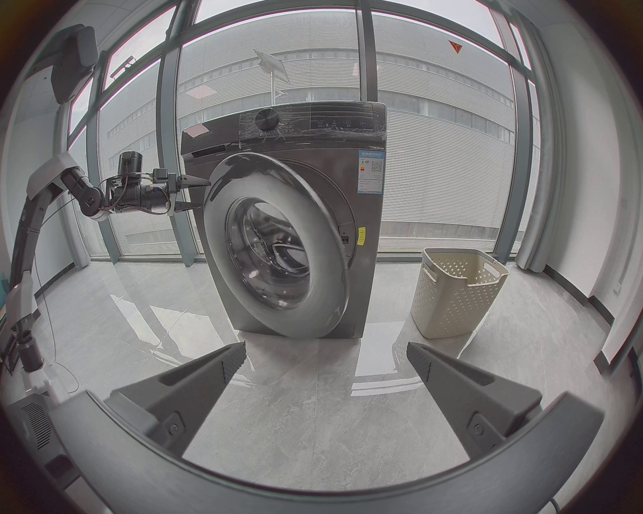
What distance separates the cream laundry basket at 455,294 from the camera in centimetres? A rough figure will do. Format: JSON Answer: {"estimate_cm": 55}
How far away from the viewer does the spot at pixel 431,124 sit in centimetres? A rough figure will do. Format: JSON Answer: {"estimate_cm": 90}
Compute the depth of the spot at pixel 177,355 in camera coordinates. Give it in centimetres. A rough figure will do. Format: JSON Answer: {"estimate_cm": 58}
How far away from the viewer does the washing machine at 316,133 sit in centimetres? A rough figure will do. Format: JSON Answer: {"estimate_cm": 37}
